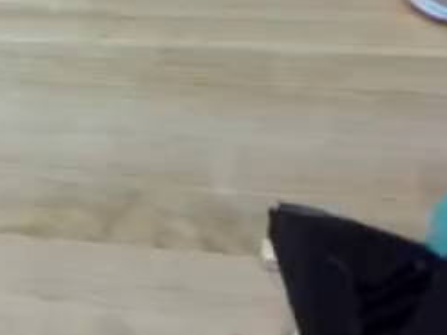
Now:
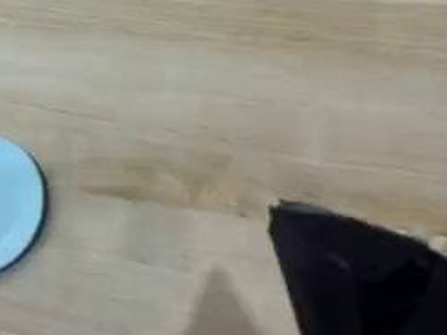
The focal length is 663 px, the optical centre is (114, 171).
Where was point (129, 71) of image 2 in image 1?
[37, 117]
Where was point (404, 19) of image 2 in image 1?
[298, 65]
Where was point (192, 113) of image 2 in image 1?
[102, 152]
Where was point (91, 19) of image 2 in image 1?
out of view
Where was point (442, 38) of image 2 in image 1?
[334, 80]
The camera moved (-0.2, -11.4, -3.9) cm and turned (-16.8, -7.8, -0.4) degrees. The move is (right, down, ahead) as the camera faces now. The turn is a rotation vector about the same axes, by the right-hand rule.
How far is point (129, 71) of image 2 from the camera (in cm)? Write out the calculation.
Same point in image 1: (37, 117)
Lens distortion: small
Corrected for the turn = (37, 117) rotated by (16.8, 7.8, 0.4) degrees = (127, -89)
Disparity in y = -89 - 71 = -160 px
Pixels from centre = -89 - 171 = -260 px
Depth = (focal length * move down - pixels from centre * move ahead) / disparity = (663 * (-11.4) - (-260) * (-3.9)) / (-160) = (-7558.2 - 1014) / (-160) = -8572.2 / (-160) = 53.6 cm
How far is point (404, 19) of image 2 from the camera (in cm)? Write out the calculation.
Same point in image 1: (298, 65)
Lens distortion: small
Corrected for the turn = (298, 65) rotated by (16.8, 7.8, 0.4) degrees = (426, -161)
Disparity in y = -161 - 19 = -180 px
Pixels from centre = -161 - 171 = -332 px
Depth = (focal length * move down - pixels from centre * move ahead) / disparity = (663 * (-11.4) - (-332) * (-3.9)) / (-180) = (-7558.2 - 1294.8) / (-180) = -8853 / (-180) = 49.2 cm
